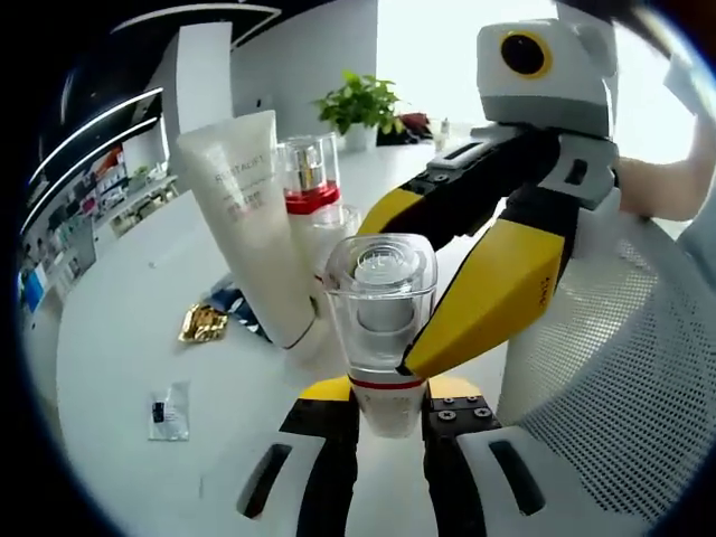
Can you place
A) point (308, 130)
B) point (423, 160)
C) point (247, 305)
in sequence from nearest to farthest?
1. point (247, 305)
2. point (423, 160)
3. point (308, 130)

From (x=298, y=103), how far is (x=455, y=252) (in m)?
2.74

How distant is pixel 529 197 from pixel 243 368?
0.24 meters

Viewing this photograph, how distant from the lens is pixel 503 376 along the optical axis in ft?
0.56

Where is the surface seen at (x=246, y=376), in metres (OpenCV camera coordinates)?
(-0.120, 0.090, 0.173)

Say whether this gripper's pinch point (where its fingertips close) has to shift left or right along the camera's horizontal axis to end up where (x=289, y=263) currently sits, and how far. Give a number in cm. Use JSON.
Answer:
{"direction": "left", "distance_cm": 5.5}

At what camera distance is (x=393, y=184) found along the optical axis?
1.742 feet

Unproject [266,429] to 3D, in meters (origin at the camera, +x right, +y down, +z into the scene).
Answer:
(-0.088, 0.119, 0.139)

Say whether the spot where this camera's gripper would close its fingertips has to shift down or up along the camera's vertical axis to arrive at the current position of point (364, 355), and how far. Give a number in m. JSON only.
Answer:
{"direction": "up", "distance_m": 0.027}

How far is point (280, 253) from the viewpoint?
5.20 inches

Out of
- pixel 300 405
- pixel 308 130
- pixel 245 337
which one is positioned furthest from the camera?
pixel 308 130

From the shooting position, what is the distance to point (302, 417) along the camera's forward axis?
70 millimetres

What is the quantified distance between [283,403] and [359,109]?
0.95m

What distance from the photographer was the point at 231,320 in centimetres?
22.1

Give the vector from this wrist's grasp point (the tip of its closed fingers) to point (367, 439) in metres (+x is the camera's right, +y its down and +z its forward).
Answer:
(-0.007, 0.066, 0.015)

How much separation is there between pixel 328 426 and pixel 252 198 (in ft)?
0.36

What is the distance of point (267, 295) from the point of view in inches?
5.19

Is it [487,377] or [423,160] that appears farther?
[423,160]

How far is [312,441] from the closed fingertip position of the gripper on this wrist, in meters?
0.07

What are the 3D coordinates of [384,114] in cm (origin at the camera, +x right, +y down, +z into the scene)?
(1.5, -64.6, 79.8)

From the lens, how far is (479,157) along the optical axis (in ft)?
0.31

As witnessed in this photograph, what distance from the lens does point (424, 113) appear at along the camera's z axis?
121.4cm

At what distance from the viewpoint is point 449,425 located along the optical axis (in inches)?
2.58

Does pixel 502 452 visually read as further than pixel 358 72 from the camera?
No

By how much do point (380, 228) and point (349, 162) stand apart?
750 millimetres

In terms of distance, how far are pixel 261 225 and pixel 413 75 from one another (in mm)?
2406
